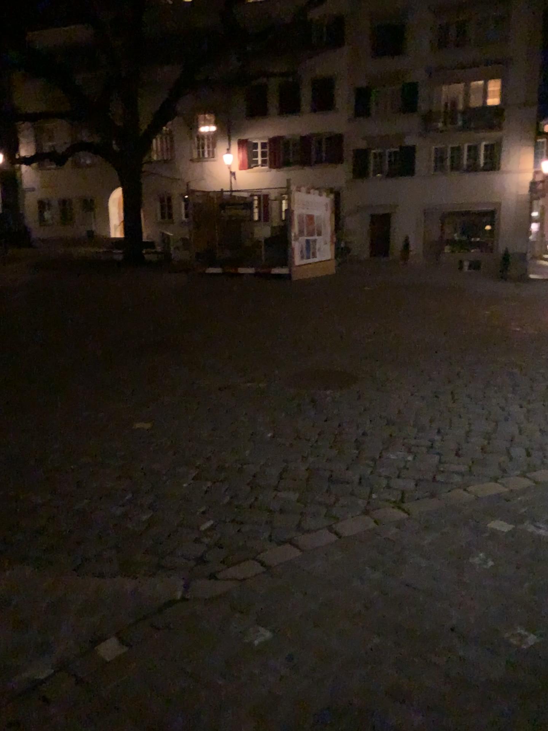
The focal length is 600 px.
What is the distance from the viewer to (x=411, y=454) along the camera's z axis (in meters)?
3.80

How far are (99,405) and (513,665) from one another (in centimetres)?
373

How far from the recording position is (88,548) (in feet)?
9.18

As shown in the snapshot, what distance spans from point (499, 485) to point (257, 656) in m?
1.81

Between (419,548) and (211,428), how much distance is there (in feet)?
6.69

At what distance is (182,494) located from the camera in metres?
3.36

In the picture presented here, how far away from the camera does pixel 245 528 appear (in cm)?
296

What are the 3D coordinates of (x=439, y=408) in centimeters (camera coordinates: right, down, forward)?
(129, 39, 467)

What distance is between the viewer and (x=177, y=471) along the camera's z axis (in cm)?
365

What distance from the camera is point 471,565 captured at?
252 centimetres

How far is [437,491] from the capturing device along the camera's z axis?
3.26 meters

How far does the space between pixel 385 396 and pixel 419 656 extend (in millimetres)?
3094

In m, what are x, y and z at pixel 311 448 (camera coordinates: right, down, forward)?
(0.25, 0.60, 3.96)

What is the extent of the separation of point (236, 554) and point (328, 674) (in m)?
0.86

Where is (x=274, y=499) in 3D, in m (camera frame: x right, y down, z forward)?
(0.01, 0.77, 3.26)

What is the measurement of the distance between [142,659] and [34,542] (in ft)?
3.49

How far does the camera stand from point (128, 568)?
2627 mm

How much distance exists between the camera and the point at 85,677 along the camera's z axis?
1979 millimetres
